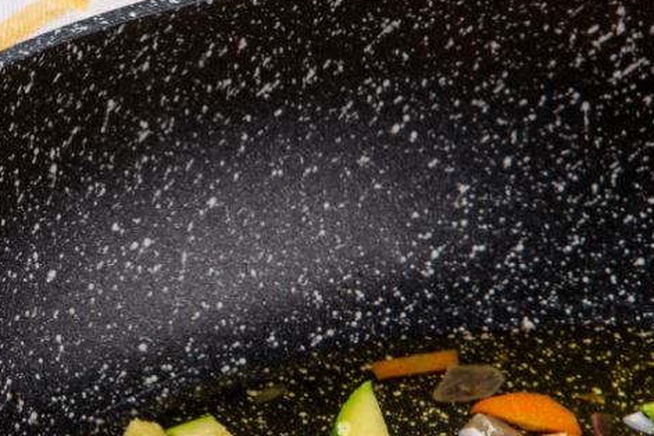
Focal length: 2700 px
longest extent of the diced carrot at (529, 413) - 0.020 meters
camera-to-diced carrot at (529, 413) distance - 0.509 meters
